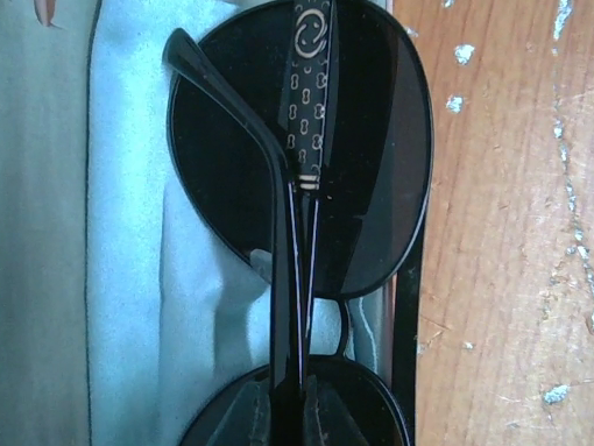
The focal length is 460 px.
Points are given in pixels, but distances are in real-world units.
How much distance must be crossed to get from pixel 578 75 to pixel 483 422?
86 millimetres

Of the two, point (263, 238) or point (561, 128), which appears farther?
point (561, 128)

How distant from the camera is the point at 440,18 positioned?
0.111 metres

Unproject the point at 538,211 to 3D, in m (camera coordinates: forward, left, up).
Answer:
(0.111, -0.058, 0.003)

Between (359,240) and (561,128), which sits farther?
(561,128)

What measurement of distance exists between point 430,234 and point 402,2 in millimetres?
56

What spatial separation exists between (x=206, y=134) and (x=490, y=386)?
0.291 ft

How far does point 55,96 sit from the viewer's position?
95 mm

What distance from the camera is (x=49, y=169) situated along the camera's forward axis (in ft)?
0.310

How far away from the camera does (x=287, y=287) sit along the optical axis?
0.262 ft

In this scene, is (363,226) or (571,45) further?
(571,45)

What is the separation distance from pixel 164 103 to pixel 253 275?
0.041 metres

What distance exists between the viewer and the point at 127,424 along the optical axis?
0.094m

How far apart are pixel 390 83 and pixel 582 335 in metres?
0.078

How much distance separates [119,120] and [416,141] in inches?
2.36

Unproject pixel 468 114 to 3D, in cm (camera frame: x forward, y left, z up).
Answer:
(11.1, -4.1, 2.6)

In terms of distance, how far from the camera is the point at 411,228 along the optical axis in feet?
0.285

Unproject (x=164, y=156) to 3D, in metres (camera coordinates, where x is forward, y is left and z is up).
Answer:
(0.097, 0.028, 0.014)

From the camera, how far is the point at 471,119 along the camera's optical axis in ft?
0.364

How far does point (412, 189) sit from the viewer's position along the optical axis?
0.284 feet

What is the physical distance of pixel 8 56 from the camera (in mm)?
92
